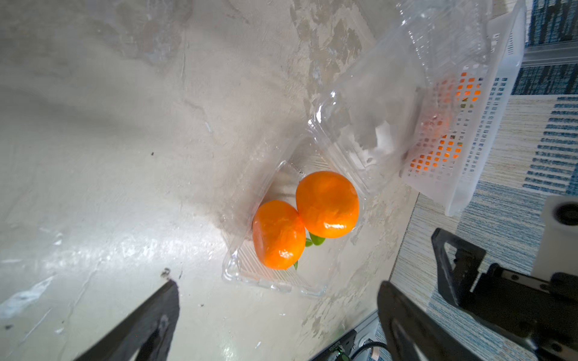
Is 60 centimeters more than the distance from the fingertips to the white basket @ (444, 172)?
Answer: yes
Tell me how far the end effector's fingertips are from the orange @ (328, 201). [centimeters]
Answer: 10.2 centimeters
